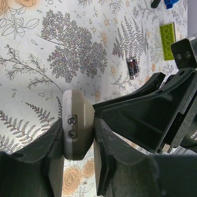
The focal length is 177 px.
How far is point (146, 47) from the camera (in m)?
0.411
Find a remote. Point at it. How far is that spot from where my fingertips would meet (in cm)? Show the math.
Where the fingertips would meet: pixel (81, 122), depth: about 14.9 cm
Remote: pixel (77, 115), depth: about 11.3 cm
Forward = object depth - fingertip depth = 11.3 - 14.9 = -3.6 cm
Right of the fingertips: about -0.2 cm
Down from the fingertips: about -0.9 cm
Distance = sqrt(forward^2 + right^2 + down^2) = sqrt((-3.6)^2 + (-0.2)^2 + (-0.9)^2) = 3.7 cm
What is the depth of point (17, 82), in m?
0.185
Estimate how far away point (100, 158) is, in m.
0.093
